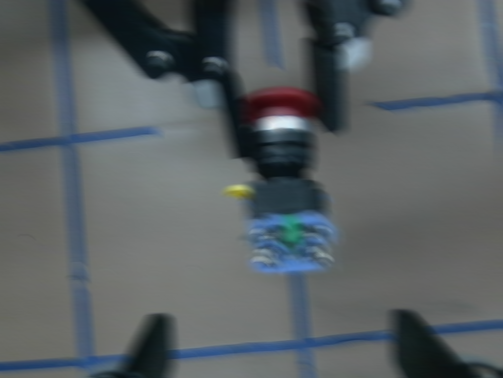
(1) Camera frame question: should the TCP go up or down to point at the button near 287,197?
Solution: up
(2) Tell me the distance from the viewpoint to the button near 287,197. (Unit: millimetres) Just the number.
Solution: 182
